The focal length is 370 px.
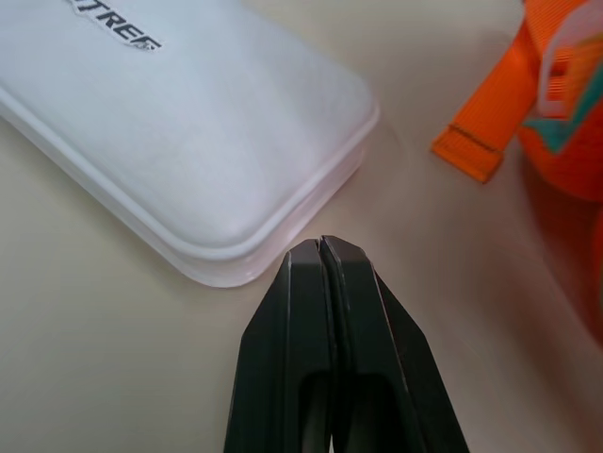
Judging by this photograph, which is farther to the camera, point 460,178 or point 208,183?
point 460,178

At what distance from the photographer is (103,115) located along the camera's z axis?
99 mm

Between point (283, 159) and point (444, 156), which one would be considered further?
point (444, 156)

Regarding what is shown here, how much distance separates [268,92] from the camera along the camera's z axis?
4.44 inches

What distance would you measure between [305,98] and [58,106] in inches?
2.71

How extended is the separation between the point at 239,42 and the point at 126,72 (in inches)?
1.46

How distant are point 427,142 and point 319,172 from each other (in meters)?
0.06

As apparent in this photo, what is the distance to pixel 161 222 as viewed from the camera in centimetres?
8.8

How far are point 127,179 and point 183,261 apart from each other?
0.02 metres

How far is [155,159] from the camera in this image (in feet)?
0.31

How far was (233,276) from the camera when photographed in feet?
0.32

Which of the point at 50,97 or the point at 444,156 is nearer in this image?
the point at 50,97

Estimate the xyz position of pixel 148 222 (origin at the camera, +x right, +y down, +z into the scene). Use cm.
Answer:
(-3.5, -0.1, 8.8)

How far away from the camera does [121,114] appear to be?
100 millimetres

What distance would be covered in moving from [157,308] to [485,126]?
13.5 cm

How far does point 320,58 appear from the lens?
0.12 metres

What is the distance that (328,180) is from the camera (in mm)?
106

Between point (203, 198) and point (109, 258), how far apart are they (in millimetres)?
37

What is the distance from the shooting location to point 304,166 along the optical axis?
0.10m

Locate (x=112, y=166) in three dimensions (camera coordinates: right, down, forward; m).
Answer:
(-0.046, -0.015, 0.092)

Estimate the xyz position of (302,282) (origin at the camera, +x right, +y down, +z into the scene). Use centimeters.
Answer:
(0.1, 1.0, 6.9)
